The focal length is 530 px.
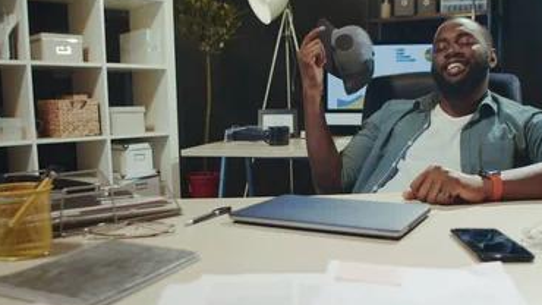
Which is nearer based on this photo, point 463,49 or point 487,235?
point 487,235

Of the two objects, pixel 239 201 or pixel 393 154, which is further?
pixel 393 154

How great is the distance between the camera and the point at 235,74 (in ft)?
13.8

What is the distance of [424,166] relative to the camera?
1.65 meters

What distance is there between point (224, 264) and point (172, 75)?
261 centimetres

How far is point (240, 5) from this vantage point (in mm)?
4199

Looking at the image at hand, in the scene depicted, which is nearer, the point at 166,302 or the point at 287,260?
the point at 166,302

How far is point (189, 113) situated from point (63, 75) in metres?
1.00

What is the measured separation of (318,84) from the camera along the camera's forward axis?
1.87 meters

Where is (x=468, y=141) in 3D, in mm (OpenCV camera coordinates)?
(621, -35, 1638)

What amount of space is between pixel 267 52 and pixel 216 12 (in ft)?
2.69

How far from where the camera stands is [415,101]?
182 cm

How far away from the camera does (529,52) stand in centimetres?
401

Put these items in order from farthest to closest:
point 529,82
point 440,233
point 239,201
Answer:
point 529,82
point 239,201
point 440,233

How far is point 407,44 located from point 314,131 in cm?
187

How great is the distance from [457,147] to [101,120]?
2.00 m

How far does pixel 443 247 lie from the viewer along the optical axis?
81 cm

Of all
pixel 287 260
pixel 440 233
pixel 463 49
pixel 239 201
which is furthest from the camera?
pixel 463 49

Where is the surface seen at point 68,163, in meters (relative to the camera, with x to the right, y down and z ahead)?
(-1.19, 0.07, 3.25)

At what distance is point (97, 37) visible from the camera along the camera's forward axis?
291 cm

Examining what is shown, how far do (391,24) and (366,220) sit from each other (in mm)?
3634

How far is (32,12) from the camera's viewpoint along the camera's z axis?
122 inches

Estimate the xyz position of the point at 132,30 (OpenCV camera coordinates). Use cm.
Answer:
(-86, -76, 343)
